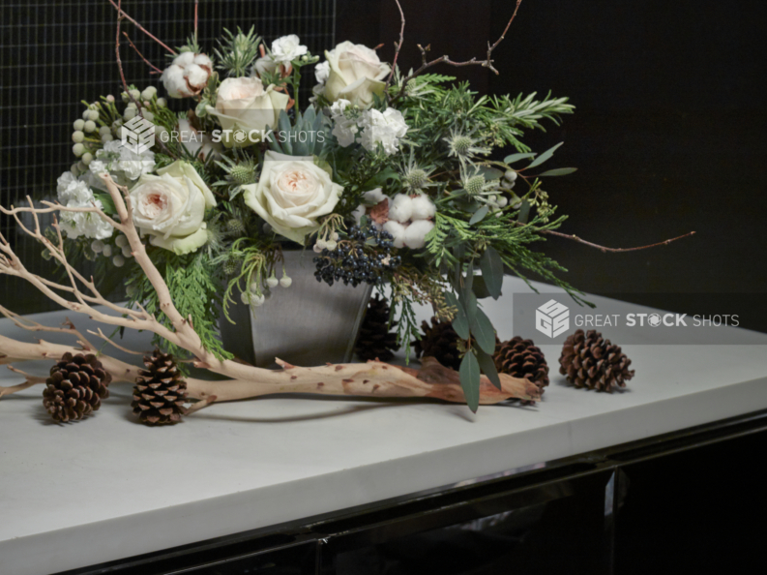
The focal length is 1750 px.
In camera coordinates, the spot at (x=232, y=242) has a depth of 1.58 m.
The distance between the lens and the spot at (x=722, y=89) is 1.95 m.
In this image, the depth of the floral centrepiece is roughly 1.54 m.
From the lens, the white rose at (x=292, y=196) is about 1.52 m away.
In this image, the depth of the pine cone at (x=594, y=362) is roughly 1.68 m.
